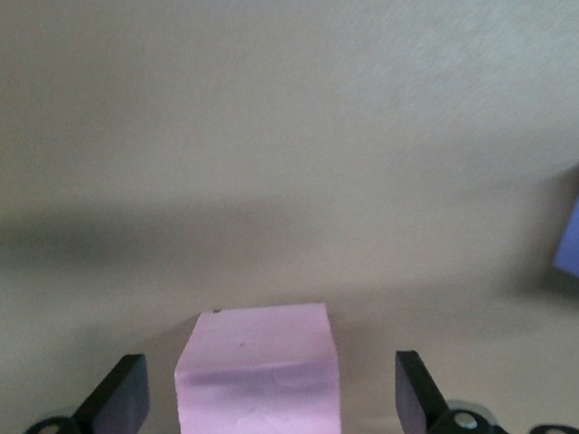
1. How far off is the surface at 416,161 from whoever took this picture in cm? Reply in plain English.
Close to 20.8 cm.
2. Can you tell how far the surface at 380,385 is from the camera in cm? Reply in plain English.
The surface at 380,385 sits about 23.0 cm away.
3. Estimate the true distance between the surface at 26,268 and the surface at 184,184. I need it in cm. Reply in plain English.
Somewhere around 9.3 cm.
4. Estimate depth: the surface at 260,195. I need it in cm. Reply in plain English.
It's roughly 21.2 cm from the lens.
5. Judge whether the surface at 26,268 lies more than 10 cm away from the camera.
yes
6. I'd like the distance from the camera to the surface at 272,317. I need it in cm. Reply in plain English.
Somewhere near 20.6 cm.
